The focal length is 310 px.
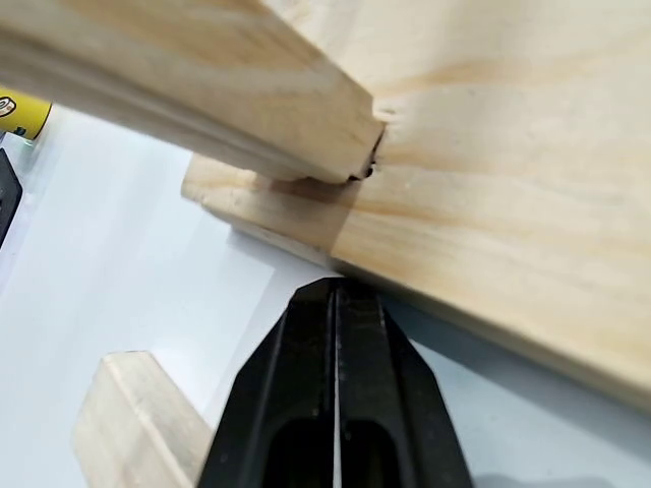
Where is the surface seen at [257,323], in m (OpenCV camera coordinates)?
(-0.027, 0.021, 0.111)

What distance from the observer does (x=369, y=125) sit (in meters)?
0.072

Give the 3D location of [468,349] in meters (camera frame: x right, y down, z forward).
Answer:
(0.032, 0.020, 0.073)

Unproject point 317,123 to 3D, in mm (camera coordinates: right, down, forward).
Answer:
(-3, -30, 66)

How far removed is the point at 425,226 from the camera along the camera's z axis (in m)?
0.064

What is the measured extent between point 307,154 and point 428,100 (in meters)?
0.030

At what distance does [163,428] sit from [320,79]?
120mm

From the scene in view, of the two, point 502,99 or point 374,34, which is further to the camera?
point 374,34

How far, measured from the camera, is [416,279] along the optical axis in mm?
63

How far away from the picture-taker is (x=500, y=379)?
0.228 feet

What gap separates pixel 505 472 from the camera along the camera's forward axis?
6.7 cm

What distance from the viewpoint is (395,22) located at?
0.079m

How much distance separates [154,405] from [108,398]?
2.8cm

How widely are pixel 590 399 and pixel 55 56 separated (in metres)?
0.110

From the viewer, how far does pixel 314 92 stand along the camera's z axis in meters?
0.064

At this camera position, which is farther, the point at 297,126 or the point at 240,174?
the point at 240,174

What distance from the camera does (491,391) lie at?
70 millimetres

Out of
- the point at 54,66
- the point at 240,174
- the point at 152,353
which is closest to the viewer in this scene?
the point at 54,66

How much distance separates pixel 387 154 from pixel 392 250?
0.077 ft

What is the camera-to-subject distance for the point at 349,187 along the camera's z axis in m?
0.074

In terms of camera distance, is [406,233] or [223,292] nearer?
[406,233]

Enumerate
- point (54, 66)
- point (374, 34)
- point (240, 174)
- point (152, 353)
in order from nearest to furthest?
point (54, 66)
point (374, 34)
point (240, 174)
point (152, 353)

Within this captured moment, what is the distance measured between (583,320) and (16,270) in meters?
0.400
